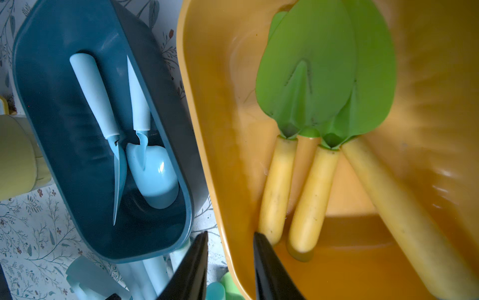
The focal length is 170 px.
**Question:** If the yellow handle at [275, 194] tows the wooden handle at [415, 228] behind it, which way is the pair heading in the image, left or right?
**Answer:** Left.

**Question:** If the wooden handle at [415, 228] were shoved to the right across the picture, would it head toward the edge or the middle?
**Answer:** The edge.

